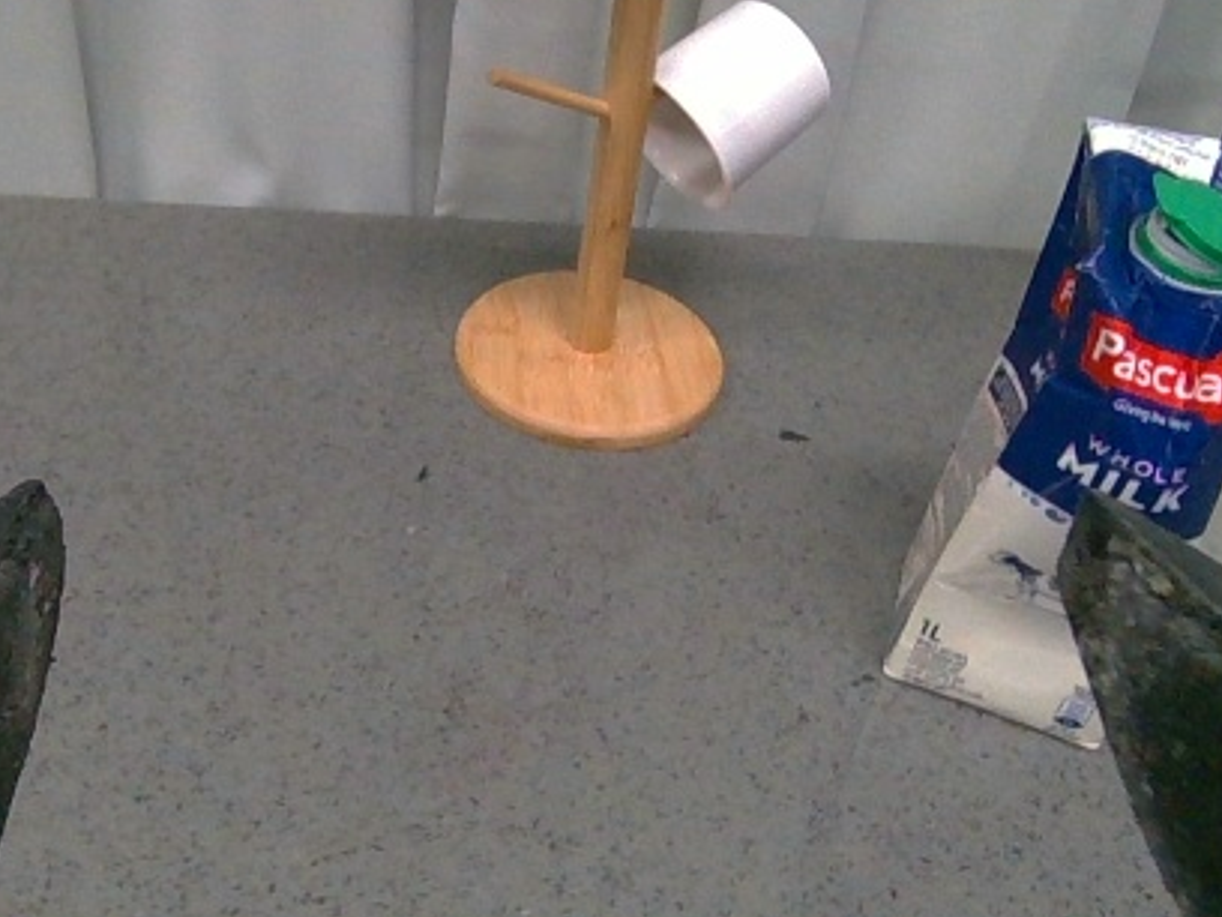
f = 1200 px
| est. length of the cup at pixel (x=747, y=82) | 4 in |
